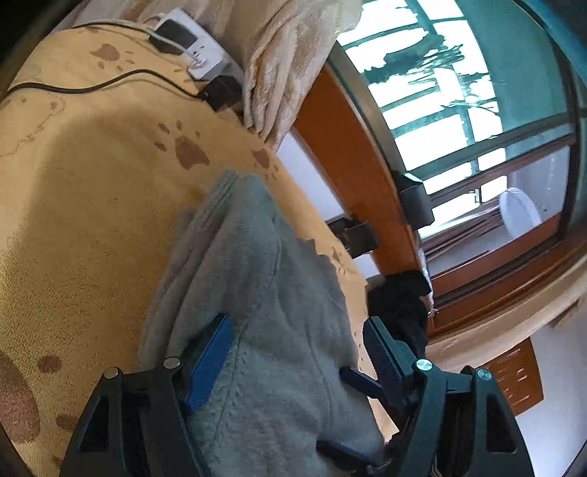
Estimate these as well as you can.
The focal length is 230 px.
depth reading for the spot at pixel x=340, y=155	36.9 centimetres
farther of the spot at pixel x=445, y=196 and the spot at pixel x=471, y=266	the spot at pixel x=471, y=266
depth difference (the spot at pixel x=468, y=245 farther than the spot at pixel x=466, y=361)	124.5 centimetres
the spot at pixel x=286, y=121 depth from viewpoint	30.0 centimetres
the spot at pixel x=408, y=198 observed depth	40.7 centimetres
